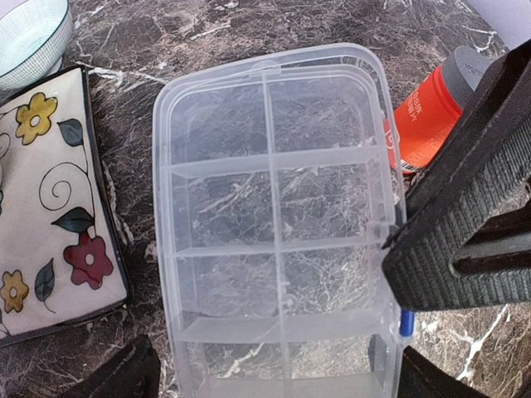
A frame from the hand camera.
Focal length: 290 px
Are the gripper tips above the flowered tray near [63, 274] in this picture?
no
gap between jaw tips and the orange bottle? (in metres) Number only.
0.164
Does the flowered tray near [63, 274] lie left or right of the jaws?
left
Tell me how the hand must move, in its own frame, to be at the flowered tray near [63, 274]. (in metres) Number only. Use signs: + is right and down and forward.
(-0.141, 0.028, 0.066)
